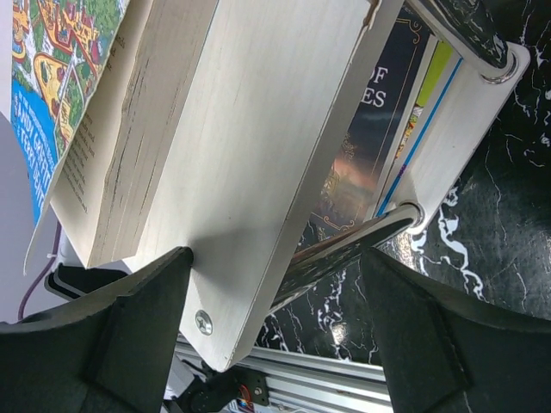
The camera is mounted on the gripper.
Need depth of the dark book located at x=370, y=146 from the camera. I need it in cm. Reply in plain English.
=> The dark book located at x=370, y=146 has a depth from the camera of 31.3 centimetres.
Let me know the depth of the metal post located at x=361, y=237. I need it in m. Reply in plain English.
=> From where the picture was taken, the metal post located at x=361, y=237 is about 0.264 metres away.
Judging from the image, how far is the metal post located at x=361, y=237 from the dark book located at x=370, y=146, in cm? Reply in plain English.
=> distance from the metal post located at x=361, y=237 to the dark book located at x=370, y=146 is roughly 9.6 centimetres
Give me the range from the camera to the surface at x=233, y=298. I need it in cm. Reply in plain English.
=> In this image, the depth of the surface at x=233, y=298 is roughly 13.8 centimetres.
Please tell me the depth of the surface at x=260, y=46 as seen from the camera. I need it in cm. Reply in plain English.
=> The surface at x=260, y=46 is at a depth of 10.7 centimetres.
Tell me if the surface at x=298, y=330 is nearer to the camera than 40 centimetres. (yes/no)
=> No.
